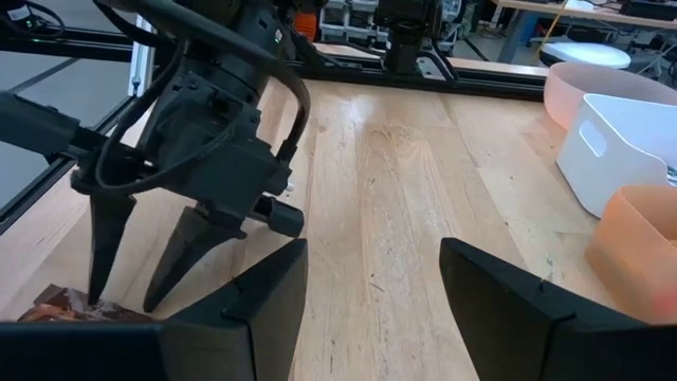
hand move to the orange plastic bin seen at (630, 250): 20.9 cm to the right, 7.6 cm down and 12.7 cm forward.
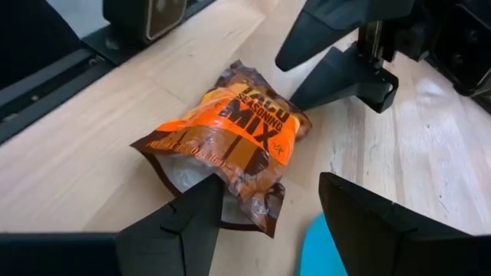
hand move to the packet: 3.3 cm to the left, 1.7 cm up and 0.1 cm back.
